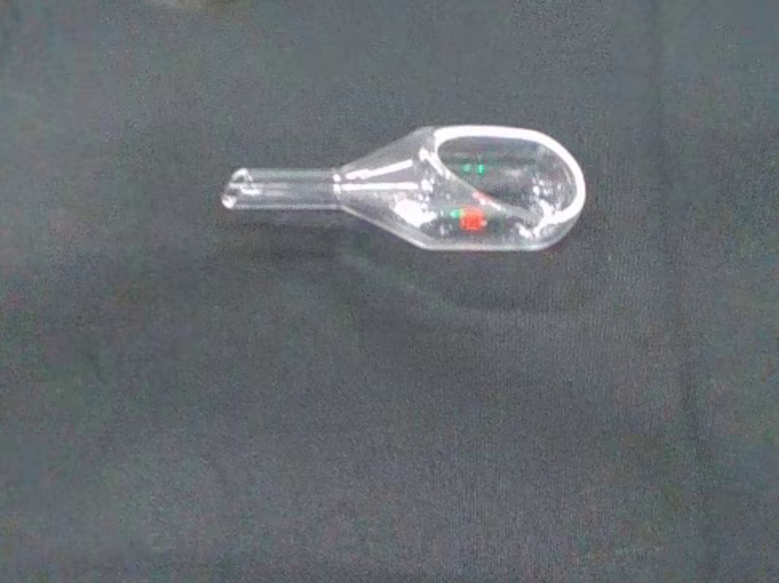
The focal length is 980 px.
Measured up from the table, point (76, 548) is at 0 centimeters.
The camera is 24 centimeters above the table.
